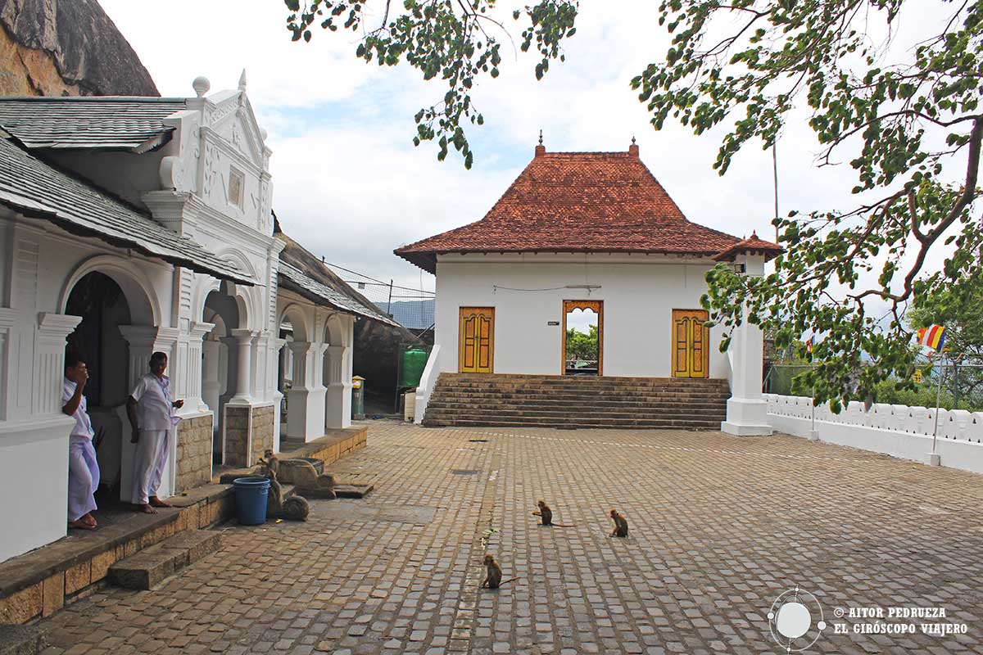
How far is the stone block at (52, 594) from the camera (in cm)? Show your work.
Edges: (53, 574), (53, 613)
Real size ≈ 26.0 cm
Size in pixels = 613 - 574 = 39 px
Focal length ≈ 700 px
Depth = focal length * real size / size in pixels = 700 * 26.0 / 39 = 466.7 cm
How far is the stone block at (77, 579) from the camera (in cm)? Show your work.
Edges: (78, 563), (78, 593)
Real size ≈ 20.9 cm
Size in pixels = 593 - 563 = 30 px
Depth = focal length * real size / size in pixels = 700 * 20.9 / 30 = 487.7 cm
